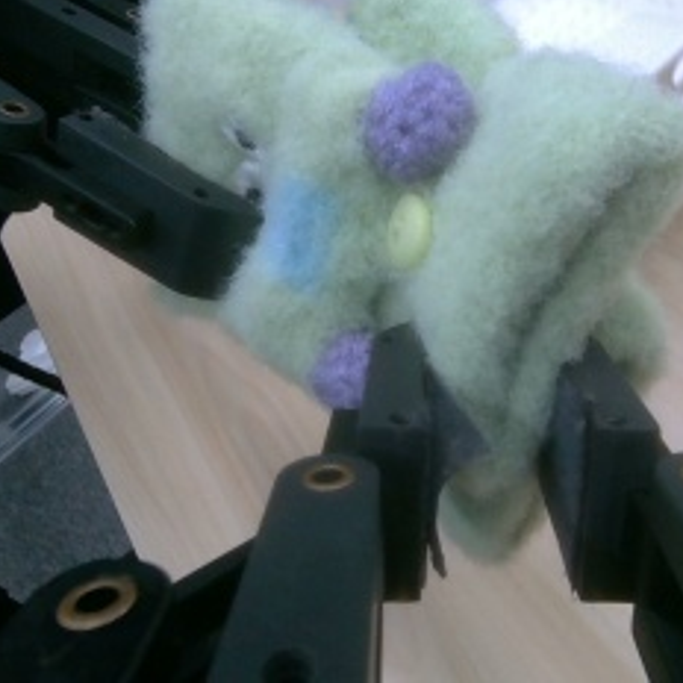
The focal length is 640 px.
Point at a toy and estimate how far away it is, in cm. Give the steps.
Location: (460, 166)
Edge pixels: (262, 355), (513, 43)
Size in pixels = √((513 - 262)² + (355 - 43)²) = 400 px
Physical size ≈ 7.1 cm
Depth = focal length · physical size / size in pixels = 640 · 7.1 / 400 = 11.4 cm
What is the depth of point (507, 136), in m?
0.082
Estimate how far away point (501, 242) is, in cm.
8.1
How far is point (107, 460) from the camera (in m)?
0.285
